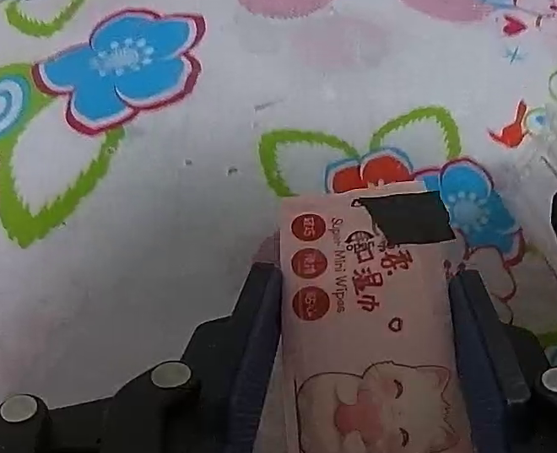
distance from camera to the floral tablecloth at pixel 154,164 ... 7.5 inches.
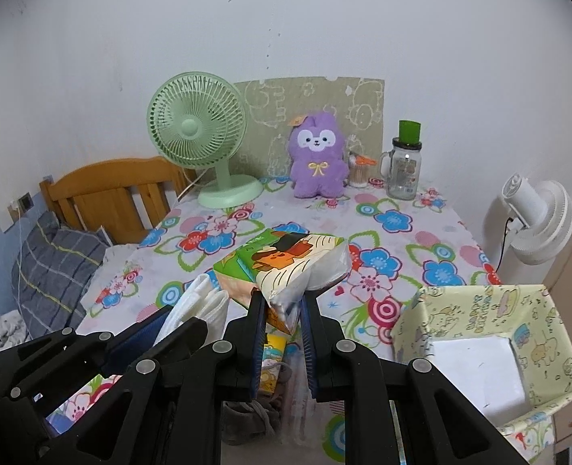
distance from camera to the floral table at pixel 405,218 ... 19.1 inches.
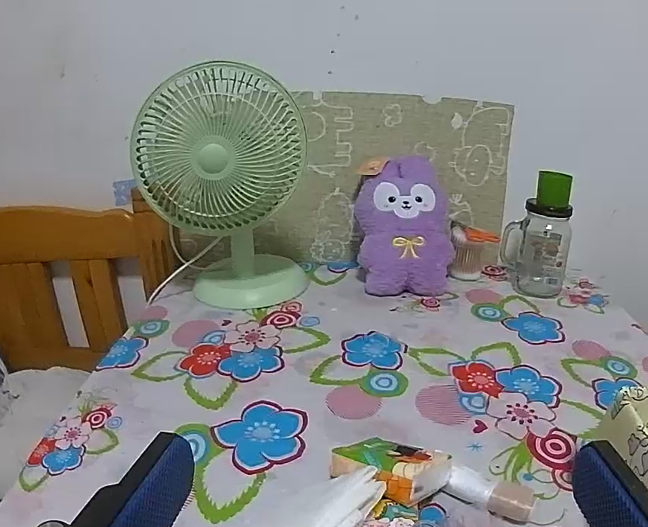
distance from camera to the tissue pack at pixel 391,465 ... 11.0 inches.
